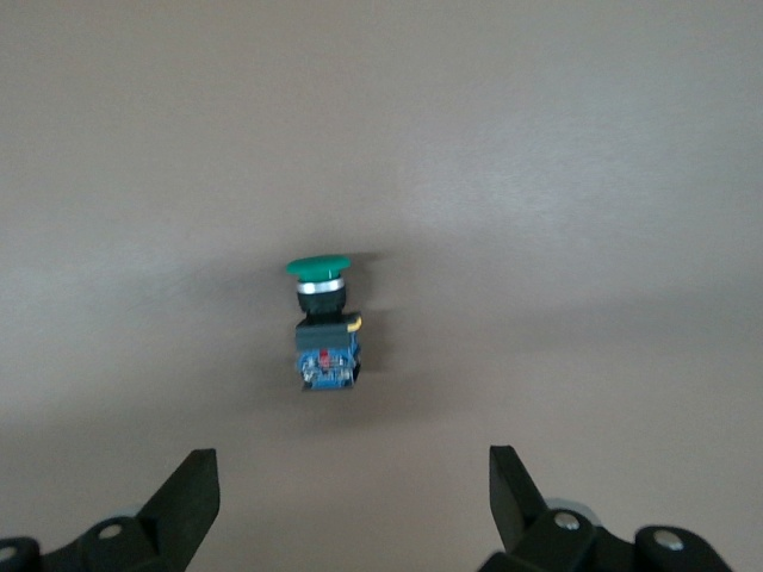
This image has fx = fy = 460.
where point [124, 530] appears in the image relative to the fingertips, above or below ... Below.
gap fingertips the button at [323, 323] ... 0.130 metres.
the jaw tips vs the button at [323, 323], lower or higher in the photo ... Lower.
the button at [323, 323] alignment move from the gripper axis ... 0.025 metres to the left, 0.024 metres up.
